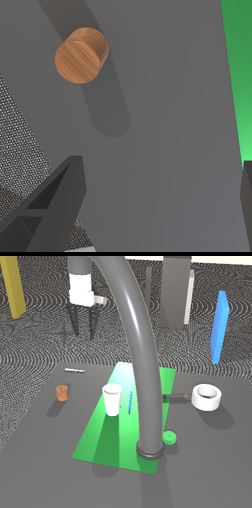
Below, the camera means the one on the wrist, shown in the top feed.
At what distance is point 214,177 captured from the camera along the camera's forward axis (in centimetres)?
44.8

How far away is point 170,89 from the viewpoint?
39.1cm

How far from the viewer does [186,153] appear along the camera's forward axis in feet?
1.424

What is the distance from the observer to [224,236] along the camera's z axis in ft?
1.648

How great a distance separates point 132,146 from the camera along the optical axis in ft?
1.441

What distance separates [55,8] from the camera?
14.23 inches
